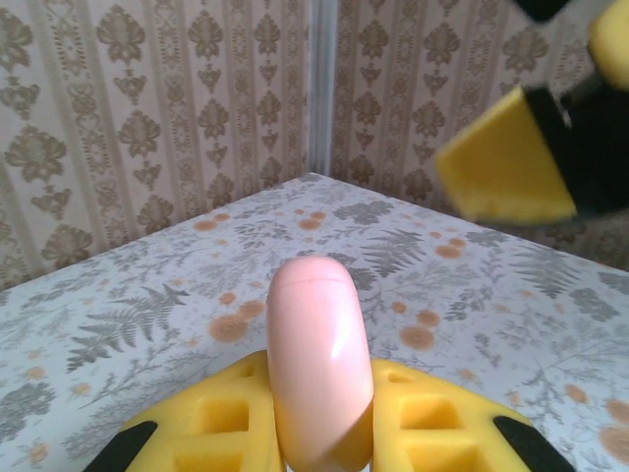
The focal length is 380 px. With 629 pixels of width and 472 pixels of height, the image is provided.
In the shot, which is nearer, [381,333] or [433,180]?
[381,333]

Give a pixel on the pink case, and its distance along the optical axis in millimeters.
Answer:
(319, 364), 66 millimeters

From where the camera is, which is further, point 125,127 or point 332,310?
point 125,127

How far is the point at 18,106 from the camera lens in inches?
17.87

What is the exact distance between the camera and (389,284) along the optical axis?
536 mm

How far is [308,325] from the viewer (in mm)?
70

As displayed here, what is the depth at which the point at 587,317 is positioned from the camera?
1.599 ft

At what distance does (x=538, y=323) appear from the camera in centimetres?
47.5

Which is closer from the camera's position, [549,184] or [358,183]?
[549,184]

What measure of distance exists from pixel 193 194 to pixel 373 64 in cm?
44.6

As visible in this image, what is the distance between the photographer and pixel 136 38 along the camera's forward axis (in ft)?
1.757

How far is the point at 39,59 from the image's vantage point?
1.497ft

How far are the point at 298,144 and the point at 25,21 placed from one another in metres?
0.540

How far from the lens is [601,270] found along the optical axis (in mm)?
582

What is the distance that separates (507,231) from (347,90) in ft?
1.458

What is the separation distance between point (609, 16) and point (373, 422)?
0.307 feet

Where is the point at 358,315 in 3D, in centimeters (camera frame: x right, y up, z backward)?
(0.8, -1.6, -7.6)

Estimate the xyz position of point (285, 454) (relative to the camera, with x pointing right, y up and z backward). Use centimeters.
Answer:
(-0.6, -3.8, -6.6)
